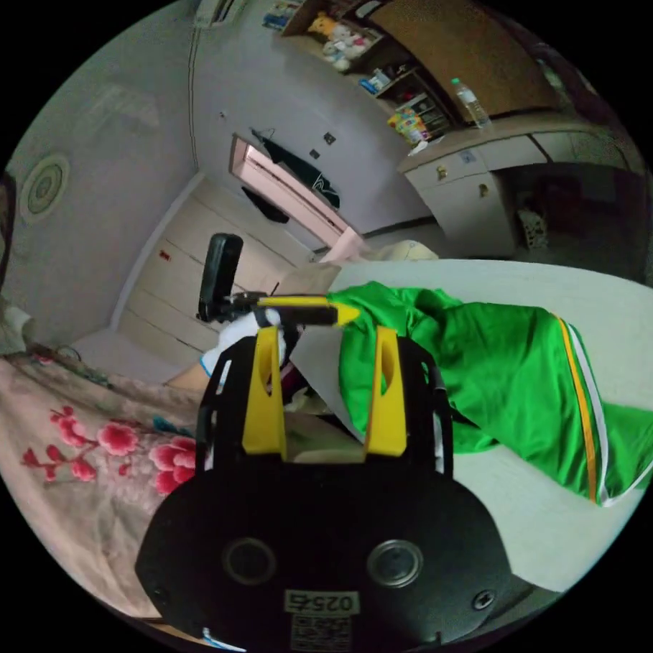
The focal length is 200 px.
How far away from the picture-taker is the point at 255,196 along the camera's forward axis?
2602 mm

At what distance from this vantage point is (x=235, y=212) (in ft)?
9.56

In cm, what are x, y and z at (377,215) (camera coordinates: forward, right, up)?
(191.5, 53.7, 117.7)

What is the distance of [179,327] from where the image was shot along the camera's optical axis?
9.549ft

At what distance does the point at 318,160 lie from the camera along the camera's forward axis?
156.8 cm

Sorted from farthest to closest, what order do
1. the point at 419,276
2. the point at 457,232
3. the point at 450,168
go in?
the point at 457,232 → the point at 450,168 → the point at 419,276

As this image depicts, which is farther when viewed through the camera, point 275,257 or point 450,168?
point 275,257

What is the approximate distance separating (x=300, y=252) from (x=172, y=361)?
9.928 feet

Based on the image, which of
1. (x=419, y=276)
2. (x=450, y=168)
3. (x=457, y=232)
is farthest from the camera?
(x=457, y=232)

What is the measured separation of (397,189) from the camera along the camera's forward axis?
4.806 feet

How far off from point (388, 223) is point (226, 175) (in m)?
2.57

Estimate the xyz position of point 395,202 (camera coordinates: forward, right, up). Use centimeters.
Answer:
(162.9, 64.4, 115.8)

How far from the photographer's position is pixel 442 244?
1347 mm

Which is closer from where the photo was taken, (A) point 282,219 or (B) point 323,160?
(B) point 323,160

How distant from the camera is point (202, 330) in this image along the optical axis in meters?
3.08

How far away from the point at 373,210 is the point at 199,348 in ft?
11.02

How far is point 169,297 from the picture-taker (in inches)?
108.50

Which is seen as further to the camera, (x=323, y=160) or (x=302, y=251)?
(x=302, y=251)

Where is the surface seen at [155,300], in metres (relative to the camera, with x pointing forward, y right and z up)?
(2.654, -2.856, 0.433)

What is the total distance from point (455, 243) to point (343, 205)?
1.47 m

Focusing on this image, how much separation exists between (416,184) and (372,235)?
152.3 cm

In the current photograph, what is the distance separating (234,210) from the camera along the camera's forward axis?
2896 millimetres

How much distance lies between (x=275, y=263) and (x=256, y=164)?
1645mm
